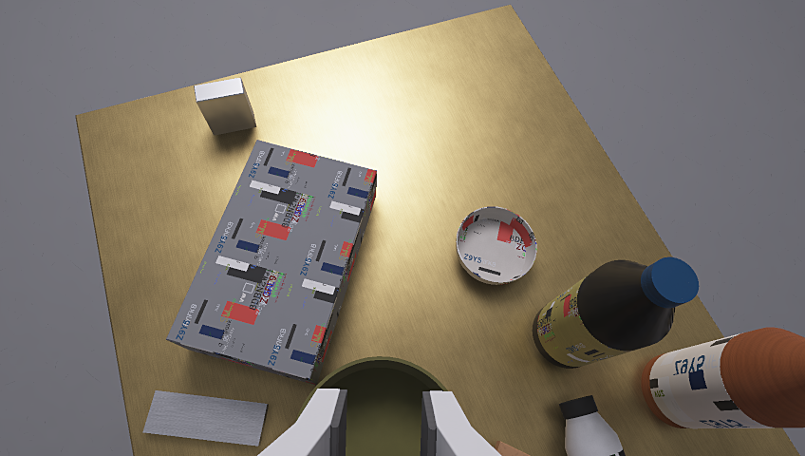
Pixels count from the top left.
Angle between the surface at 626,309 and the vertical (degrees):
28°
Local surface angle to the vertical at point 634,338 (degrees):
28°
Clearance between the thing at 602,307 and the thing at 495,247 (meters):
0.035 m
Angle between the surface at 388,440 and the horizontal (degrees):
0°
